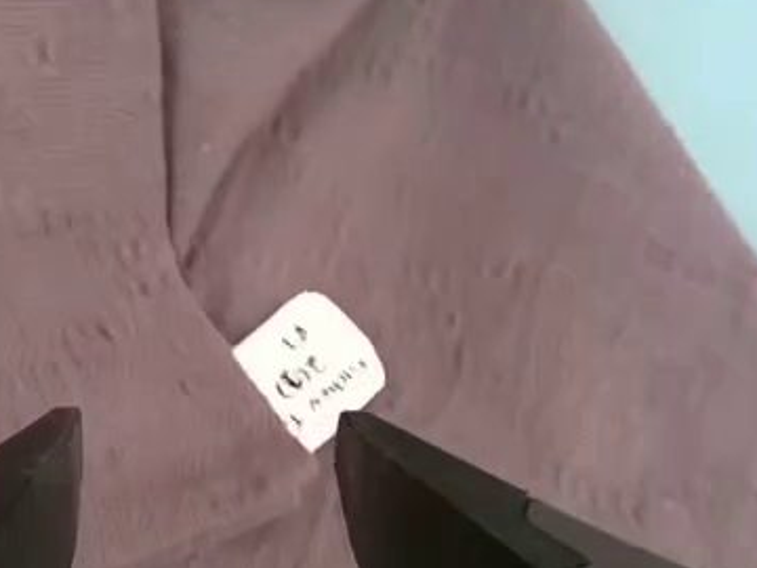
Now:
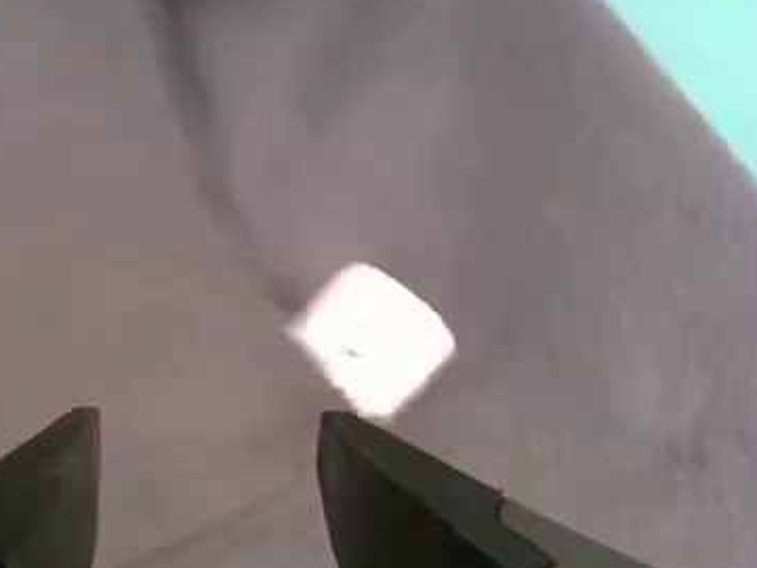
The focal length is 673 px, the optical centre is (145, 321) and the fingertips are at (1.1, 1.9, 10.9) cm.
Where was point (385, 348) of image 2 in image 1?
[330, 382]
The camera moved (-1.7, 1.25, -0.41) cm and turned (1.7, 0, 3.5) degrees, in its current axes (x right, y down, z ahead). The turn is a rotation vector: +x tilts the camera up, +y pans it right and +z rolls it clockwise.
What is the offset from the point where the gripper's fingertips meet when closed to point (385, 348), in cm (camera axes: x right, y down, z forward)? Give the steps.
Same point in image 1: (330, 382)
Lens distortion: small
Corrected for the turn = (330, 382) rotated by (-1.7, 0, -3.5) degrees = (335, 391)
Shift in x = 335 - 385 = -50 px
Pixels from centre = 335 - 145 = 190 px
Depth = (focal length * move right - pixels from centre * move ahead) / shift = (673 * (-1.7) - 190 * (-0.41)) / (-50) = (-1144.1 - (-77.9)) / (-50) = -1066.2 / (-50) = 21.3 cm
Right of the camera = (x - centre x) * depth / focal length = (385 - 145) * 21.3 / 673 = 7.6 cm
Down from the camera = (y - centre y) * depth / focal length = (348 - 321) * 21.3 / 673 = 0.9 cm
From the fingertips = (right, down, depth) - fingertips = (7.6, 0.9, 21.3) - (1.1, 1.9, 10.9) = (6.5, -1.0, 10.4) cm
Between the fingers? no
